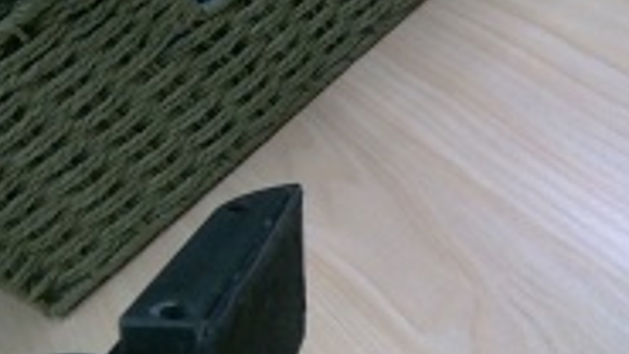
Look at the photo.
more distant of the spot at (294, 124) / the spot at (277, 314): the spot at (294, 124)
farther from lens, the spot at (144, 97) or the spot at (528, 345): the spot at (144, 97)
distance the spot at (294, 124) to the spot at (144, 97): 7.5 centimeters
distance camera to the spot at (52, 165): 34.0 centimeters
